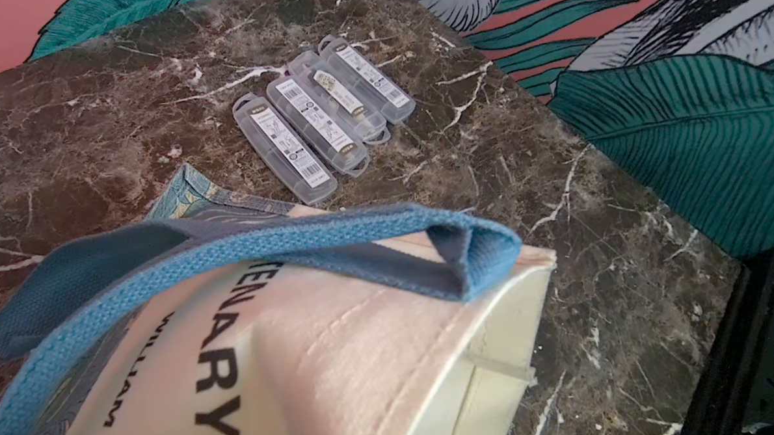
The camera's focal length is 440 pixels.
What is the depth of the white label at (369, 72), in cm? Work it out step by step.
True size: about 10.7 cm
Edges: (342, 48), (405, 105)
Apparent size = sqrt((405 - 342)^2 + (105 - 48)^2) = 85 px
Distance from the camera = focal length * true size / apparent size = 440 * 10.7 / 85 = 55.4 cm
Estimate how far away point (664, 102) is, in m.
0.569
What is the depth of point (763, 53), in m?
0.487
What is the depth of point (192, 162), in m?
0.439
